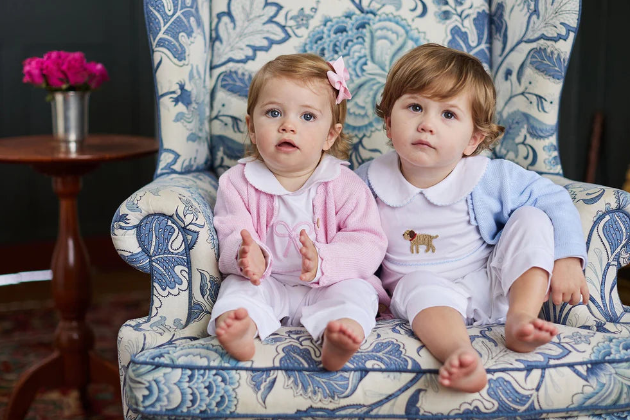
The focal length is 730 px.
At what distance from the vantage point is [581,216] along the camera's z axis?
4.72 feet

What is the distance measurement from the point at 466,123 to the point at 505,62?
0.50 metres

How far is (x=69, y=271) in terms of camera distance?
199 cm

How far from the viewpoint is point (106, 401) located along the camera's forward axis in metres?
2.10

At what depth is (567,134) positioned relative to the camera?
3.05 m

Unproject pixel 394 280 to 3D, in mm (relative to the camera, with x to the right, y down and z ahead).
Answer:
(165, 146, 1528)

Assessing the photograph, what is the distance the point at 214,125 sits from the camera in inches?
72.5

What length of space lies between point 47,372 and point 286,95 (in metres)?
1.07

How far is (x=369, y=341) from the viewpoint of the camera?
49.0 inches

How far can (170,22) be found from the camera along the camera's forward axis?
63.7 inches

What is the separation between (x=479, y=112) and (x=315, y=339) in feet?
1.85

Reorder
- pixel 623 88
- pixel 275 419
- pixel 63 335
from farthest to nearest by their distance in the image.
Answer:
pixel 623 88, pixel 63 335, pixel 275 419

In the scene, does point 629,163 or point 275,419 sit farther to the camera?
point 629,163

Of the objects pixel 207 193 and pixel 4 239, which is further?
pixel 4 239

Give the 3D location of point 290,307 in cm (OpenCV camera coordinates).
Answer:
(-5, 19, 145)

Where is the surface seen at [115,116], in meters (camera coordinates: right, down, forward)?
(-0.86, -0.40, 3.16)

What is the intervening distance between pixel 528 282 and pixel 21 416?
1.33m

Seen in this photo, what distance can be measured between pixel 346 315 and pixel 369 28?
88cm

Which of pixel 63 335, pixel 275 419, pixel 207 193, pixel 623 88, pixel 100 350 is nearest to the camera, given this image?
pixel 275 419

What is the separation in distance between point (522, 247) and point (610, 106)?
6.23 feet

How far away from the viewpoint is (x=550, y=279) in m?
1.35

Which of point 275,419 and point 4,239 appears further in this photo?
point 4,239

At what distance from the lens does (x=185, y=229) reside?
1360mm
